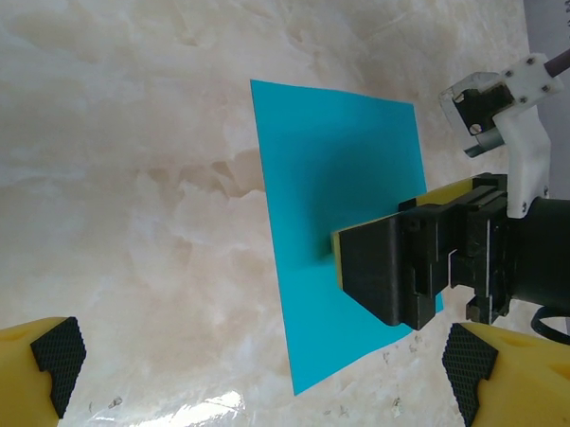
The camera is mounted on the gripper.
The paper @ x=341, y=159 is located 196 millimeters from the end effector's fingertips.
